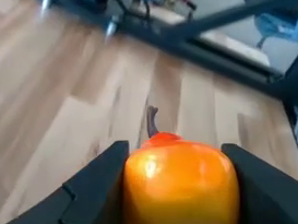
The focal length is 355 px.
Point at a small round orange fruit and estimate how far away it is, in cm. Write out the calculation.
Location: (181, 199)
Edges: (124, 168), (238, 215)
Size in the image = sqrt((238 - 124)^2 + (215 - 168)^2) = 123 px
Physical size: about 3.0 cm
Distance = focal length * physical size / size in the image = 355 * 3.0 / 123 = 8.7 cm
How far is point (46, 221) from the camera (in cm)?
6.1
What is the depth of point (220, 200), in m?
0.083
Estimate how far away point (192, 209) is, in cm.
8.2
